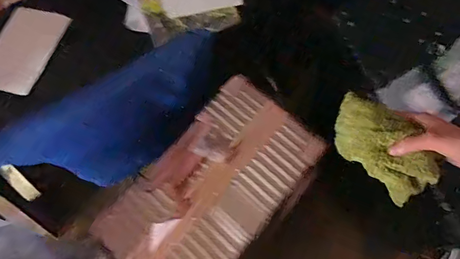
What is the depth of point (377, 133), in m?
0.465
